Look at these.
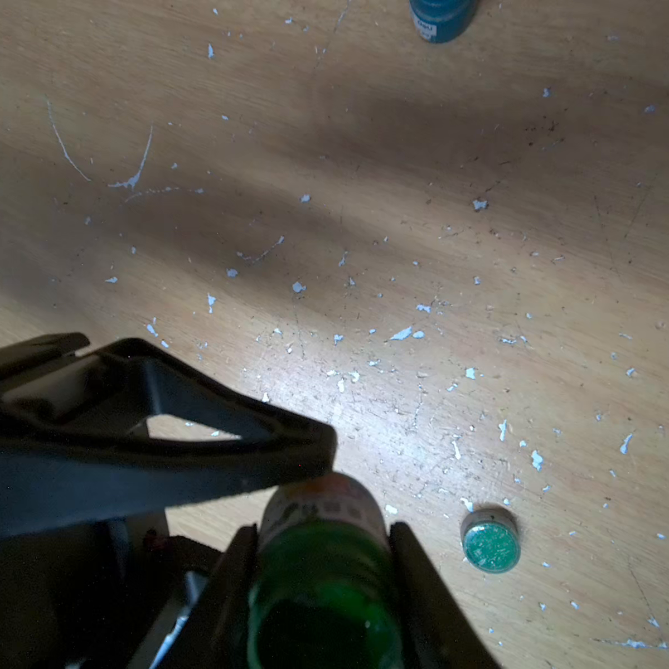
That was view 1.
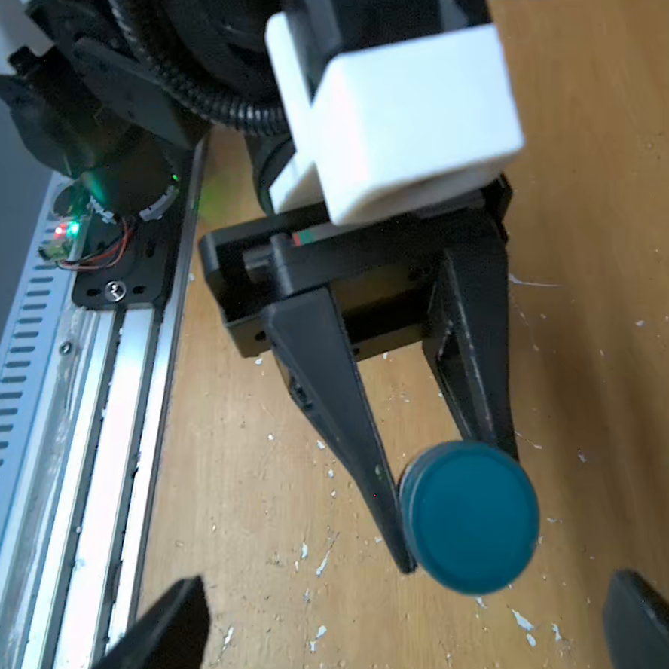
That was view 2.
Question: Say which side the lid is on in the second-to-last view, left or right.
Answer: right

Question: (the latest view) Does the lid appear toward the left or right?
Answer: right

